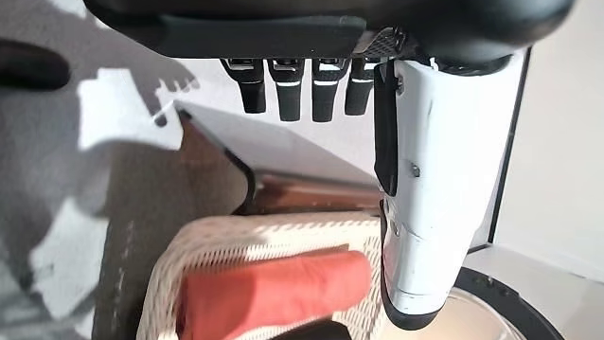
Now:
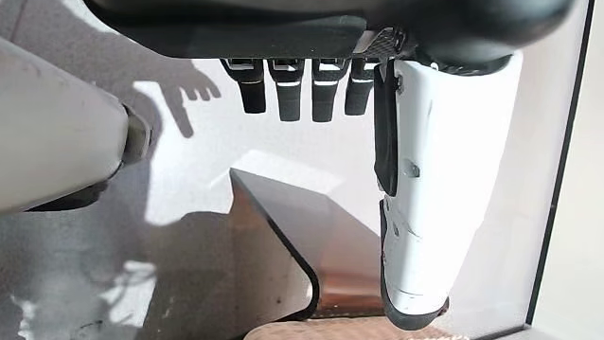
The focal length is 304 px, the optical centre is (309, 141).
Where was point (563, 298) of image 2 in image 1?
[521, 217]
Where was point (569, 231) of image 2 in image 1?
[526, 156]
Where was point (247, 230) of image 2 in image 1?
[203, 165]
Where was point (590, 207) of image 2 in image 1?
[545, 132]
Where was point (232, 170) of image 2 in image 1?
[176, 101]
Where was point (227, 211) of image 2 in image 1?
[178, 147]
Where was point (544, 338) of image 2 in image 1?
[504, 253]
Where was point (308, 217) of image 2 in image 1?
[258, 138]
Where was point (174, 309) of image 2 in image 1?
[133, 246]
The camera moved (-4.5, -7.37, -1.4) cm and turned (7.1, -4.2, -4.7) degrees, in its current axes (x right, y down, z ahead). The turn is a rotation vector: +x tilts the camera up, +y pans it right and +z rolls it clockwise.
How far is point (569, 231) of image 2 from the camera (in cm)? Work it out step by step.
In image 1: (526, 156)
Lens distortion: small
With the camera's turn undone = (526, 156) rotated by (-7.1, 4.2, 4.7) degrees = (562, 216)
Parallax in y = 216 − 231 = -15 px
Pixels from centre = 216 − 141 = 75 px
Depth = (focal length × move down − pixels from centre × move ahead) / parallax = (304 × (-7.37) − 75 × (-1.4)) / (-15) = (-2240.48 − (-105)) / (-15) = -2135.48 / (-15) = 142.4 cm
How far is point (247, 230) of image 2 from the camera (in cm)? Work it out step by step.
In image 1: (203, 165)
Lens distortion: small
With the camera's turn undone = (203, 165) rotated by (-7.1, 4.2, 4.7) degrees = (223, 195)
Parallax in y = 195 − 230 = -35 px
Pixels from centre = 195 − 141 = 54 px
Depth = (focal length × move down − pixels from centre × move ahead) / parallax = (304 × (-7.37) − 54 × (-1.4)) / (-35) = (-2240.48 − (-75.6)) / (-35) = -2164.88 / (-35) = 61.9 cm
